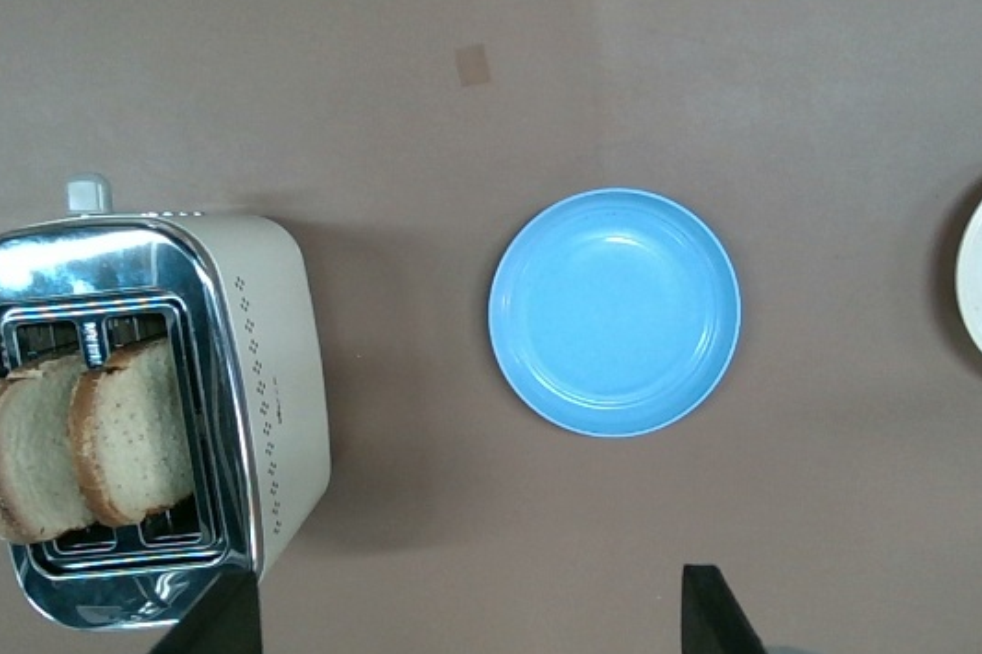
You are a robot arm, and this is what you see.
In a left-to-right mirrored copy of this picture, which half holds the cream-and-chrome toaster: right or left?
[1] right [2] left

1

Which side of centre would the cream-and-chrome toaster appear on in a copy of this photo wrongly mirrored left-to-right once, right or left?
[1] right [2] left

1

